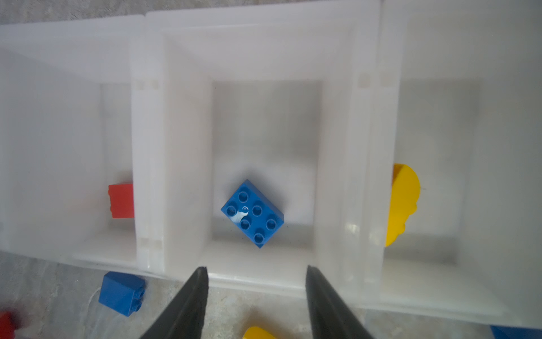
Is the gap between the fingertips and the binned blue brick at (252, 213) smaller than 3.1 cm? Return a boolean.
false
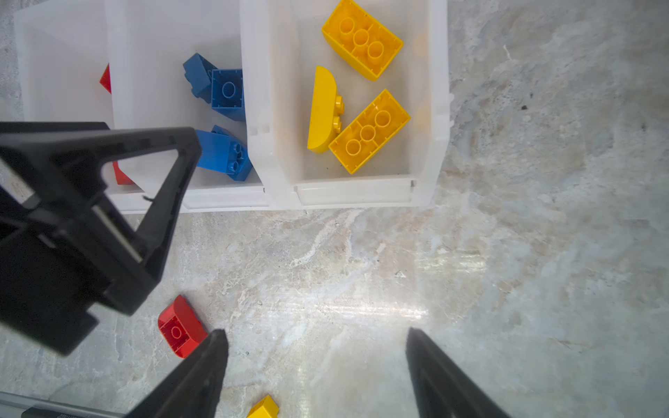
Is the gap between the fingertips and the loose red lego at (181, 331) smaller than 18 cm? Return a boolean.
false
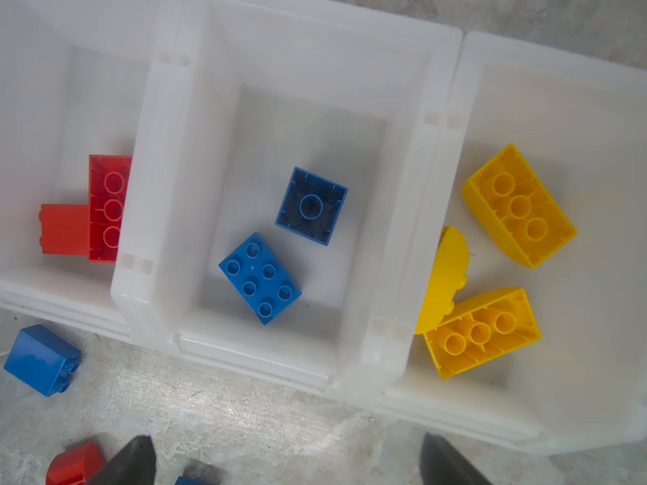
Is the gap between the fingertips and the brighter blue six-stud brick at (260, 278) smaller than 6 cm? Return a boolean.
false
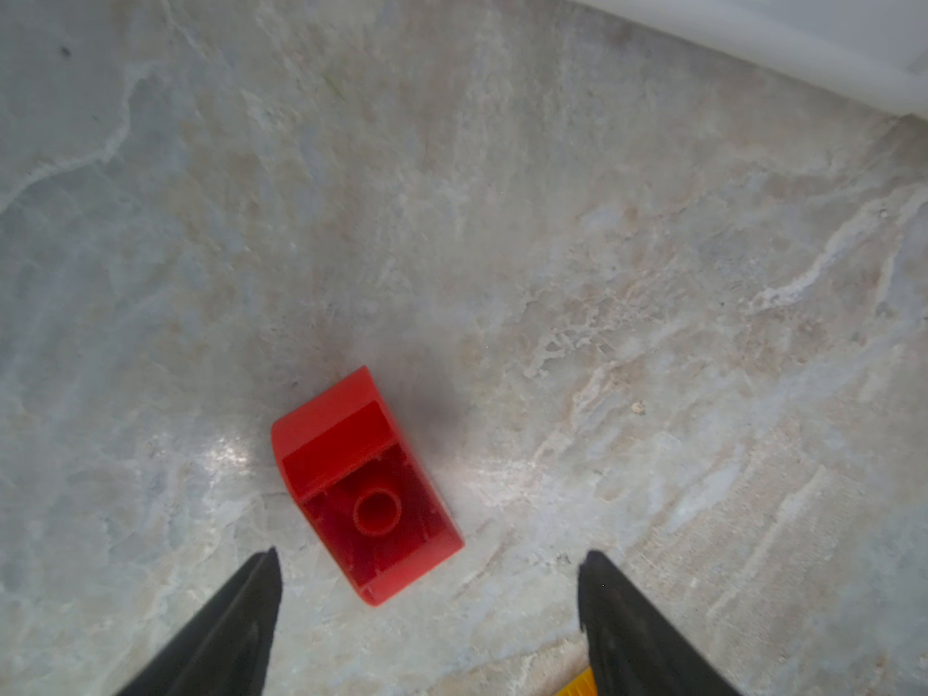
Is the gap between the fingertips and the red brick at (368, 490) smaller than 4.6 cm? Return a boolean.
true
